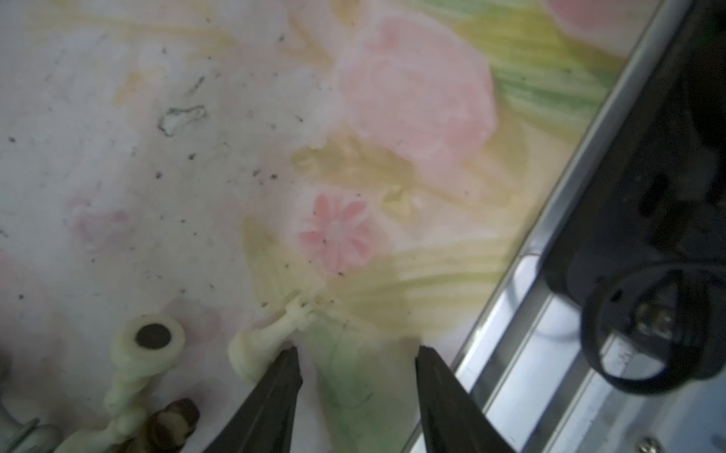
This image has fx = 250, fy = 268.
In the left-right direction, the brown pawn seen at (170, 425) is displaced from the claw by 64 mm left.
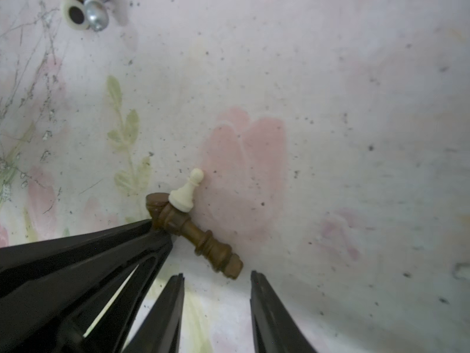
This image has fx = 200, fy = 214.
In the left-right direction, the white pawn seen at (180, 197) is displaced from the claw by 21 mm left.
